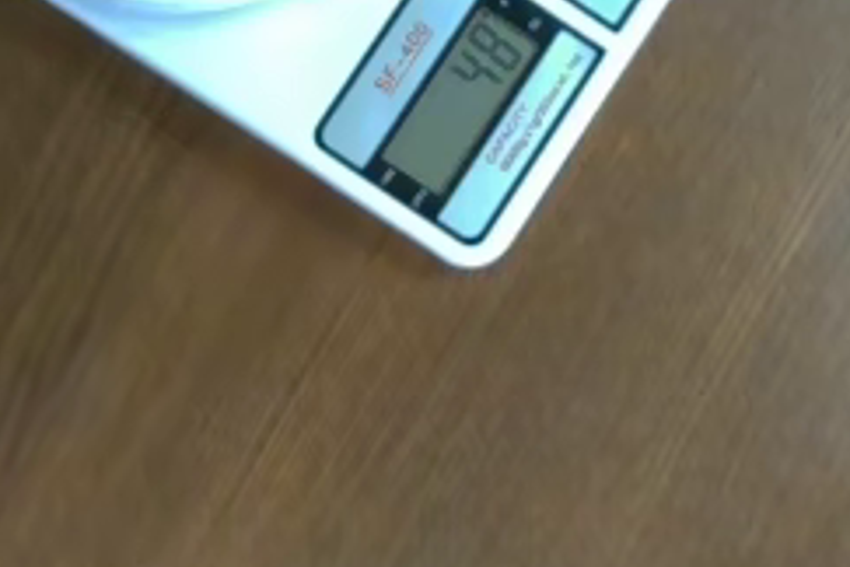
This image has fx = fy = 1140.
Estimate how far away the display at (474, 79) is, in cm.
31.9
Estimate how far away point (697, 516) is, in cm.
32.2
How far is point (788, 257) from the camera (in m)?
0.33
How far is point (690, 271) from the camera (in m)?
0.33
